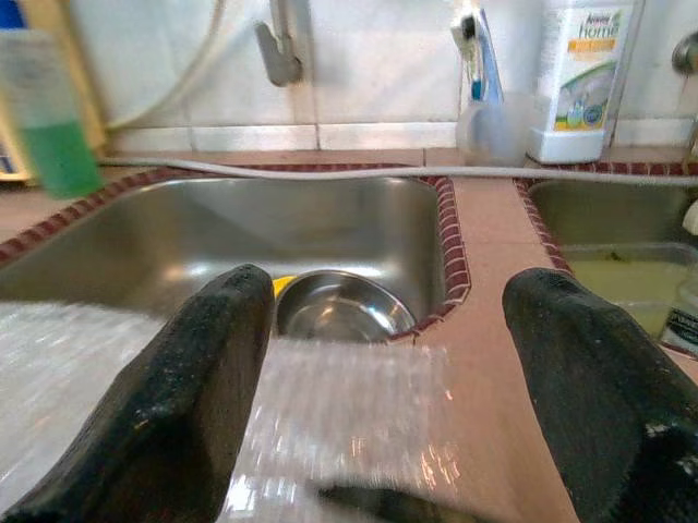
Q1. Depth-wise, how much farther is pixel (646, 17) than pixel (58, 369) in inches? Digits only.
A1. 10.6

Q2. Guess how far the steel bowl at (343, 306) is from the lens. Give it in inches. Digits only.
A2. 19.5

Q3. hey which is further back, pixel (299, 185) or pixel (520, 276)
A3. pixel (299, 185)

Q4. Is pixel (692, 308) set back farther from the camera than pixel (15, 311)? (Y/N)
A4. Y.

